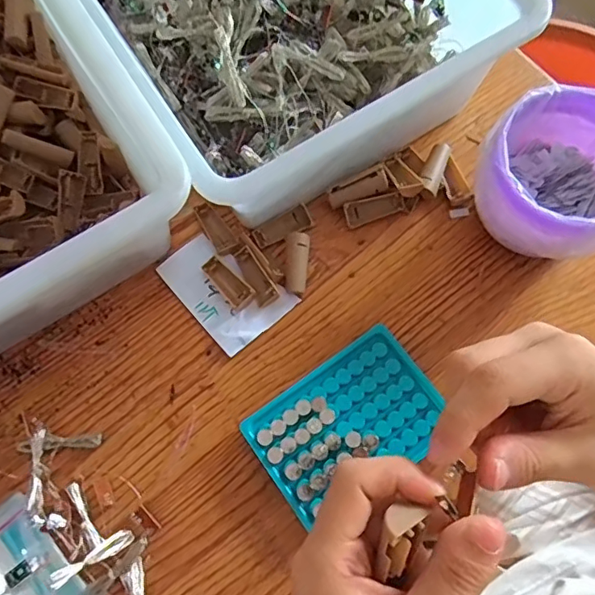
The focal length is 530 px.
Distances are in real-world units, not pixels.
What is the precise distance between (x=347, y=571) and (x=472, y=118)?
0.408 meters

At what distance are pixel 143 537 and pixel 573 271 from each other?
386mm

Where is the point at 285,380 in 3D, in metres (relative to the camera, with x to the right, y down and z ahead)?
(-0.009, 0.064, 0.414)

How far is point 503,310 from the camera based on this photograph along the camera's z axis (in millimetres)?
424

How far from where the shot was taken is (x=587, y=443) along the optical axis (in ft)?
0.667

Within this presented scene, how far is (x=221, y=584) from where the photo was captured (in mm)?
370

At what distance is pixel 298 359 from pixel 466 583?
0.250 metres

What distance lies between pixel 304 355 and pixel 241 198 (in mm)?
137

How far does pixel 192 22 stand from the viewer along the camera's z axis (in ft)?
1.400

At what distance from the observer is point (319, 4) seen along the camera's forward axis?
17.20 inches

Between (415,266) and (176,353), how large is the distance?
0.207 m

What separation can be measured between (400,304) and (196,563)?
9.65 inches

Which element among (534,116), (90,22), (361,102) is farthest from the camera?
(361,102)

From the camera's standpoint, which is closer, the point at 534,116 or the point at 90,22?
the point at 90,22

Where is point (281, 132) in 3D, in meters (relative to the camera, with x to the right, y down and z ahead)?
(-0.012, -0.128, 0.413)

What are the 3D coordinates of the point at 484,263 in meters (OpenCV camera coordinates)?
(0.153, -0.028, 0.434)

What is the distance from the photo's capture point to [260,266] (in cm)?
42.4

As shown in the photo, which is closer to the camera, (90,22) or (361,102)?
(90,22)

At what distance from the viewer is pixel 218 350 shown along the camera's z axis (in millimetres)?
419

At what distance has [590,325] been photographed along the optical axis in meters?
0.420

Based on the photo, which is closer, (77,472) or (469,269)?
(77,472)

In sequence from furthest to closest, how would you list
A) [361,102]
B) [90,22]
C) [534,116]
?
[361,102]
[534,116]
[90,22]

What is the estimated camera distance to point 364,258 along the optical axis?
0.440 m
